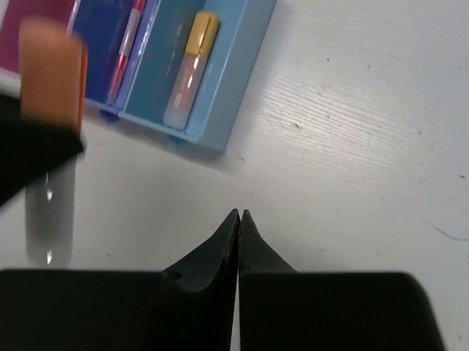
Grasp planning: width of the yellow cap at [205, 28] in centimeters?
approximately 2.3 cm
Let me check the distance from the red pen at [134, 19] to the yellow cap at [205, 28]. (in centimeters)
approximately 8.6 cm
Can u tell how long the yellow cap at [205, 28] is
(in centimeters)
approximately 4.1 cm
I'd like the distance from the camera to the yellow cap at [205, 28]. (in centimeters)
approximately 30.3 cm
